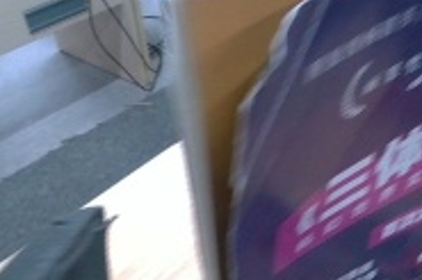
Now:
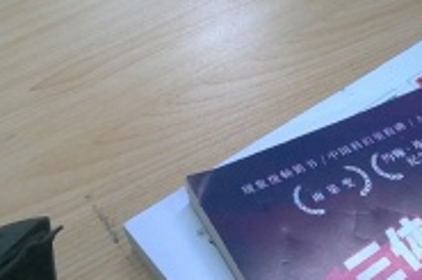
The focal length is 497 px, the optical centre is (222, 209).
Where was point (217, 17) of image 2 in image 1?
out of view
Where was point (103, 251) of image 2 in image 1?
out of view
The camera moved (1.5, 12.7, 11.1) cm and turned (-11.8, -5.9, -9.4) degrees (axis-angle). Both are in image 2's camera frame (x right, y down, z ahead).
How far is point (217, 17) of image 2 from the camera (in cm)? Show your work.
Same point in image 1: out of view, so can't triangulate
Depth by eye ≈ 28.3 cm
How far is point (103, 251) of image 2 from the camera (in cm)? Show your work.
Same point in image 1: out of view, so can't triangulate
Depth by eye ≈ 19.5 cm
